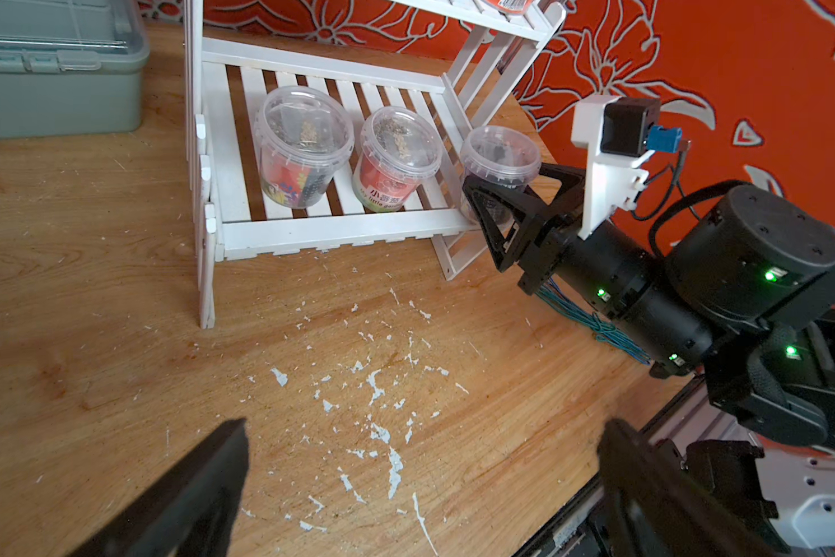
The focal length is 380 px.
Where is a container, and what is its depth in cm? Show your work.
Pixel: (303, 127)
Edges: (262, 189), (330, 97)
Apparent size = sqrt((330 - 262)^2 + (189 - 97)^2) = 114 px
True size: about 8.5 cm
Depth = focal length * true size / apparent size = 380 * 8.5 / 114 = 28.3 cm
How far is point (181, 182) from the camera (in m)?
0.41
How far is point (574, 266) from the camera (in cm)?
28.4
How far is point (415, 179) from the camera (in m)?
0.30
